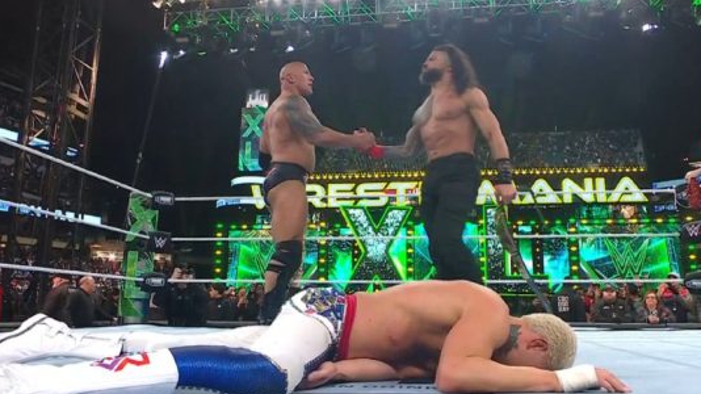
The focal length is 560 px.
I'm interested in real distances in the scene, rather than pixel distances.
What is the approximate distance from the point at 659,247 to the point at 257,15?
8.86 meters

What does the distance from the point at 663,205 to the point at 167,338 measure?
12.4 m

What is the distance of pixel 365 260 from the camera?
1162 centimetres

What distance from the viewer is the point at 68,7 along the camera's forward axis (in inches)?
304

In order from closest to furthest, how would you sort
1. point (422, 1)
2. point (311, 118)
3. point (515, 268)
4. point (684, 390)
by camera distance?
1. point (684, 390)
2. point (311, 118)
3. point (422, 1)
4. point (515, 268)

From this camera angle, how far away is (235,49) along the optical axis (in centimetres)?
1002

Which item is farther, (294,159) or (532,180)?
(532,180)

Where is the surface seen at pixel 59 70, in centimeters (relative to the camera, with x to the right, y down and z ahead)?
(-371, -161, 756)

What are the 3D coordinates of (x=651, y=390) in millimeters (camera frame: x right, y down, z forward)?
(740, 475, 1292)

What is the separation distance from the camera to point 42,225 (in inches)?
273

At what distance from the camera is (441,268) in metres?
2.63

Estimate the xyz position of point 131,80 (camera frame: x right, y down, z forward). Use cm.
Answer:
(-436, -232, 1172)

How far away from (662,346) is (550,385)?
5.34 feet

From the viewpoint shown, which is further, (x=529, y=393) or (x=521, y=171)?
(x=521, y=171)

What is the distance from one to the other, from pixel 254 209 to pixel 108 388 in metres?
12.4

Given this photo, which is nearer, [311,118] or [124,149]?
[311,118]

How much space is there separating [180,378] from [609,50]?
11.6m

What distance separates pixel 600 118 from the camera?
12.0 meters

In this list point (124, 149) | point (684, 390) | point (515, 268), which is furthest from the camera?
point (124, 149)

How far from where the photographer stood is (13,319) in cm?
701

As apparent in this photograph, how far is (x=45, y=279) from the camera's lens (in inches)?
249

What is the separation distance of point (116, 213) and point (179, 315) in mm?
13495

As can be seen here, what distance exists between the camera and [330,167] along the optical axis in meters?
13.5
